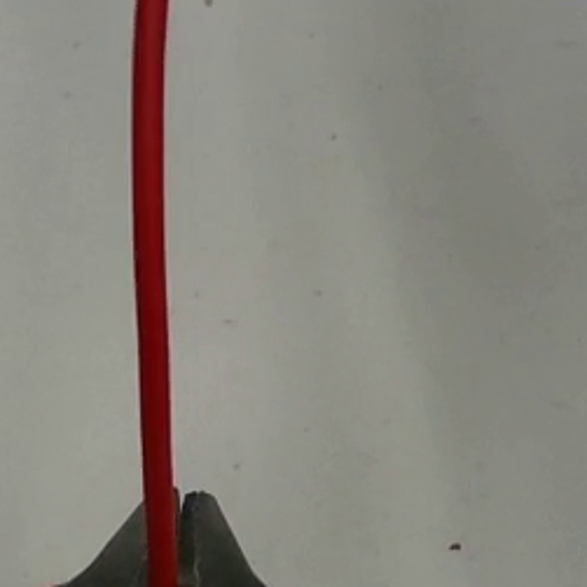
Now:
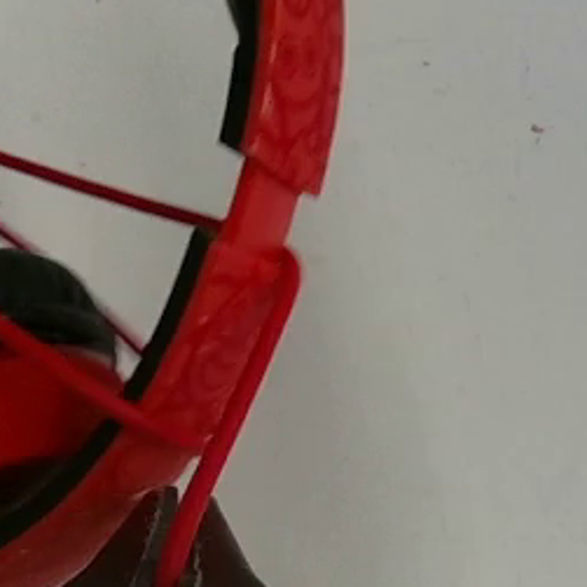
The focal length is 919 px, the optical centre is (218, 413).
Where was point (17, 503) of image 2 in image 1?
moved
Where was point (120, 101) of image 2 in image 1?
[367, 234]
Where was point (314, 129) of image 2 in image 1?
moved
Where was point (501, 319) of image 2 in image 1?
out of view
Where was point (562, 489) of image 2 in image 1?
out of view
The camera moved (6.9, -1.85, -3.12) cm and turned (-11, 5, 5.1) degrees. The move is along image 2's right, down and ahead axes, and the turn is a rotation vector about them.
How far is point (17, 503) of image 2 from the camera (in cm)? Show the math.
Match in image 1: it moved, so can't triangulate
Depth by eye: about 14.4 cm
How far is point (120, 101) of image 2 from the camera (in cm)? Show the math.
Match in image 1: (367, 234)
Lens distortion: small
Corrected for the turn = (367, 234) rotated by (11, -5, -5.1) degrees = (267, 34)
Parallax in x = 267 - 120 = 147 px
Pixels from centre = 267 - 218 = 49 px
Depth = (focal length * move right - pixels from centre * move ahead) / parallax = (919 * 6.9 - 49 * (-3.12)) / 147 = (6341.1 - (-152.88)) / 147 = 6493.98 / 147 = 44.2 cm
